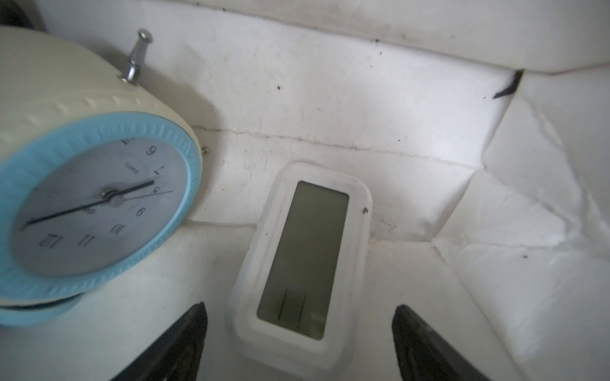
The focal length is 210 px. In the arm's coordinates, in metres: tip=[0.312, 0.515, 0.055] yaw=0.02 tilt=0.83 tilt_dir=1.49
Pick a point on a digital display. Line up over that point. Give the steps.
Digital display: pixel (303, 257)
Where the gripper would land: (299, 313)
Offset right in the image ≈ 0.001 m
Offset up in the image ≈ 0.022 m
Image right, in the arm's axes = (cos(yaw), sin(yaw)) = (cos(0.02), sin(0.02)) = (1.000, 0.020)
Image up, in the arm's axes = (-sin(yaw), cos(yaw)) = (-0.020, 1.000)
Move = offset right · image right + offset up · image up = 0.001 · (1.000, 0.020) + 0.022 · (-0.020, 1.000) = (0.001, 0.022) m
Target = tip + move = (0.312, 0.515) + (0.001, 0.022) = (0.313, 0.537) m
Distance to move = √(0.001² + 0.022²) = 0.022 m
Lined up before the move (within 0.02 m)? 0.022 ≥ 0.02, so no
